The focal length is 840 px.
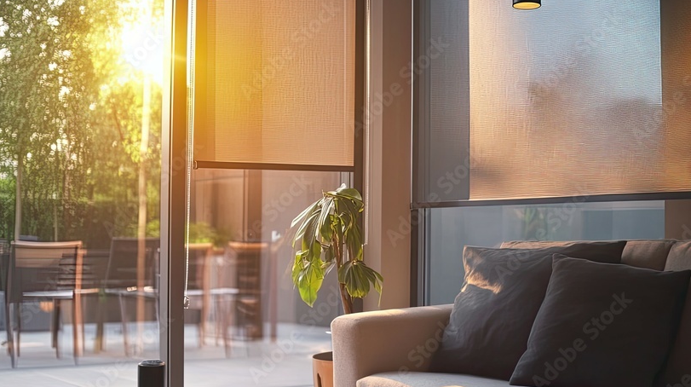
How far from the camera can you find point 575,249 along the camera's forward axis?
10.3ft

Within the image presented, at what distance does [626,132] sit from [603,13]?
516mm

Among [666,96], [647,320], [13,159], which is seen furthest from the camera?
[13,159]

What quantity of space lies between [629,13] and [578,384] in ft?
5.12

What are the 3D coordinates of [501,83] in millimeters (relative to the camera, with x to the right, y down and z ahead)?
(738, -522, 3983)

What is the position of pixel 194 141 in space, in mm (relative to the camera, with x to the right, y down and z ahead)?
(-734, -255, 4092)

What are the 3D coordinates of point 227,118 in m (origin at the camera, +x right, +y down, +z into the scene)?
(-0.59, -0.37, 4.17)

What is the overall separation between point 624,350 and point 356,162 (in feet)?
7.08

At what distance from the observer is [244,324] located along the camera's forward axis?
5181mm

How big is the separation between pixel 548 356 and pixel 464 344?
0.41 metres

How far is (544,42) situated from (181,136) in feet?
5.78

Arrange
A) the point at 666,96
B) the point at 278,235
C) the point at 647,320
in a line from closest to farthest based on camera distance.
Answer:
the point at 647,320
the point at 666,96
the point at 278,235

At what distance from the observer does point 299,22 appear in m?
4.35

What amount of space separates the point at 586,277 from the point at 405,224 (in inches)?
68.1

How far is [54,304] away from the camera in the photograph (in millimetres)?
3956

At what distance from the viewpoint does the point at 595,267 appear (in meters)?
2.88

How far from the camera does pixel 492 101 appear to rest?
4024 millimetres

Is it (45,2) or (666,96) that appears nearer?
(666,96)

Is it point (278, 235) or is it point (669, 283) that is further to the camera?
point (278, 235)

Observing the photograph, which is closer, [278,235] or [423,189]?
[423,189]

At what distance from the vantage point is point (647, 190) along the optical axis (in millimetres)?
3309

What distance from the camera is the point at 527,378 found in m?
2.78

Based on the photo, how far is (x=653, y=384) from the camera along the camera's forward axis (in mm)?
2677
